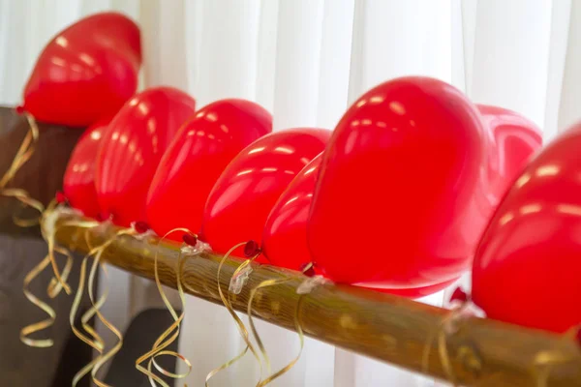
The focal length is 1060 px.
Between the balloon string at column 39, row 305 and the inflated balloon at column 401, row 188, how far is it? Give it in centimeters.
116.7
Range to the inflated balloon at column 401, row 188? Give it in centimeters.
116.1
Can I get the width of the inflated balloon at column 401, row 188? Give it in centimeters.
23.7
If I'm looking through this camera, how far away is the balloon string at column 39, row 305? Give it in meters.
2.120
